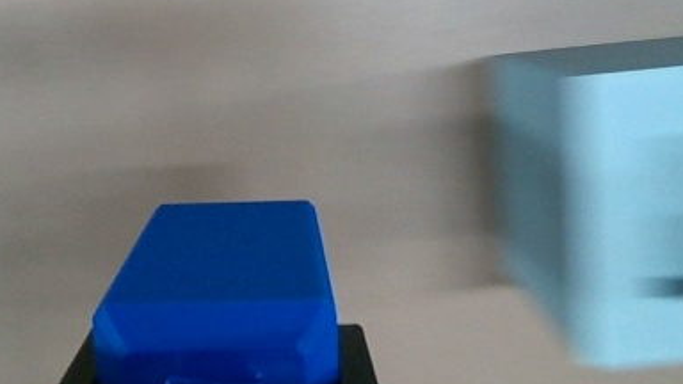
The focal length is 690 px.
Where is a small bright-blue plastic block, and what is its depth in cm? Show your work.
Pixel: (217, 319)
Opposite edges: (98, 372), (336, 363)
Size in the image = √((336 - 98)² + (372 - 363)²) = 238 px
Real size ≈ 4.4 cm
Depth = focal length × real size / size in the image = 690 × 4.4 / 238 = 12.8 cm
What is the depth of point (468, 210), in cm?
28.4
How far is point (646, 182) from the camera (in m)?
0.21
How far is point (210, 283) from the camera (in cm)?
14.3
